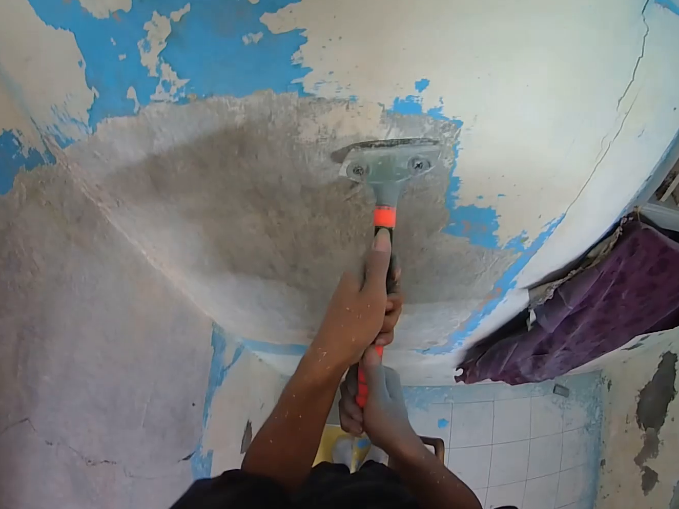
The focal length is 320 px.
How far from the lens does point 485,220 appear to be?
0.404m

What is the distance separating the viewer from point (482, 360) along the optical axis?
834 mm

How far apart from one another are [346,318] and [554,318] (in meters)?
0.458

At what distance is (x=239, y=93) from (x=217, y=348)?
2.998 ft

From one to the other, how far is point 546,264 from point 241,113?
0.559 metres

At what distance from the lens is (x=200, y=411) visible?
0.833m

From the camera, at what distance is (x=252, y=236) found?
0.492 m

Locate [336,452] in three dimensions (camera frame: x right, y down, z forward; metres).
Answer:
(0.009, 0.920, 1.256)

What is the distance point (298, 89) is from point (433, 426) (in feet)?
6.532

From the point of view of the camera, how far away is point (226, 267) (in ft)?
1.985

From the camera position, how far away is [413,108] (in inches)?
10.61

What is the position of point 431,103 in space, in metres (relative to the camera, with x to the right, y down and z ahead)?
(0.089, -0.139, 0.261)

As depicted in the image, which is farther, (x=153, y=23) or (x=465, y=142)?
(x=465, y=142)

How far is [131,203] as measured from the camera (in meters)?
0.434

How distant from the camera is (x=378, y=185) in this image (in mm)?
303

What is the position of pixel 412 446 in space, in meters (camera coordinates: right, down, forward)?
(0.088, 0.217, 0.303)

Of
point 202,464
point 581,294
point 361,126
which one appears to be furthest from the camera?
point 202,464

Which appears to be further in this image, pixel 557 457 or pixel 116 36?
pixel 557 457

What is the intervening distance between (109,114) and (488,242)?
21.67 inches

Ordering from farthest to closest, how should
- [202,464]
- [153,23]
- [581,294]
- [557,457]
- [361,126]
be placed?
[557,457] > [202,464] > [581,294] > [361,126] > [153,23]

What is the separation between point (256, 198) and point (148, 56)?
234 mm

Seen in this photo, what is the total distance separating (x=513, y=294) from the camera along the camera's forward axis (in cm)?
59.0

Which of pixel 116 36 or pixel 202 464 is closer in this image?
pixel 116 36
